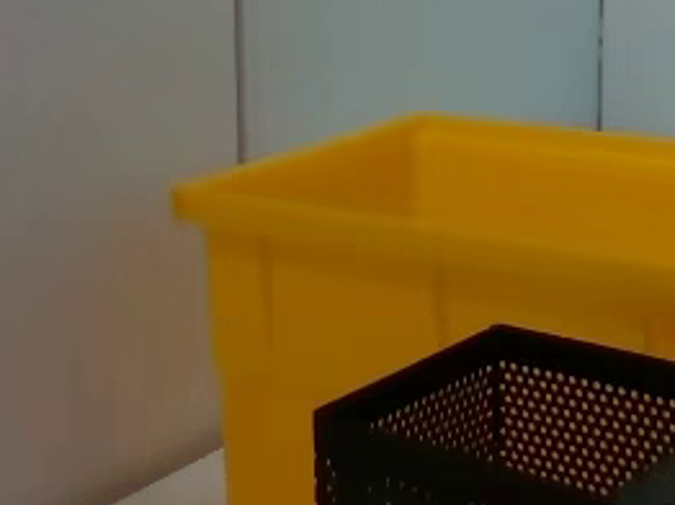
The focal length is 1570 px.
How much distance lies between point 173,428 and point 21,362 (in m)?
0.090

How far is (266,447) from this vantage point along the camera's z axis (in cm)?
48.1

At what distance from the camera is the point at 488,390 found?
1.221ft

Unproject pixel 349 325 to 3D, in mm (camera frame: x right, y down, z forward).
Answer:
(3, 21, 447)

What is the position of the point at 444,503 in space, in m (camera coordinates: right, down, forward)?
(0.020, 0.047, 0.303)

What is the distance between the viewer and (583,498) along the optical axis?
28.3cm

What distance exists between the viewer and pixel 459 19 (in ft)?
2.399

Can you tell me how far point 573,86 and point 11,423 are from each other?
18.11 inches

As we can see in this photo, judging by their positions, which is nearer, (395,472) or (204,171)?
(395,472)

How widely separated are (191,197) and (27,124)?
0.201 ft

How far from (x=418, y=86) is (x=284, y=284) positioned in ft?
0.875

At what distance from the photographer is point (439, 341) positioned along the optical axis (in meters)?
0.430

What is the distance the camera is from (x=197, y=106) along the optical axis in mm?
558

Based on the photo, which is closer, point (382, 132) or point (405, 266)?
point (405, 266)

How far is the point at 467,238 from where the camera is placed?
412 mm

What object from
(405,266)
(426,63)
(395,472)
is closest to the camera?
(395,472)

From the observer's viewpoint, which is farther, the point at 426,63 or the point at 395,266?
the point at 426,63

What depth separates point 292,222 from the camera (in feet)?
1.456

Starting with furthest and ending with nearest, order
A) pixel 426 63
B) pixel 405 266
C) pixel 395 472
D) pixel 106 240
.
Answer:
pixel 426 63, pixel 106 240, pixel 405 266, pixel 395 472

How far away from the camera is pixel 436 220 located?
0.560m

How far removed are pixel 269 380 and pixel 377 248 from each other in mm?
65

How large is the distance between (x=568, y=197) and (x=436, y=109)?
0.665 ft

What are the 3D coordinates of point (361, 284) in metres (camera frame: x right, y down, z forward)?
(0.007, 0.009, 0.439)
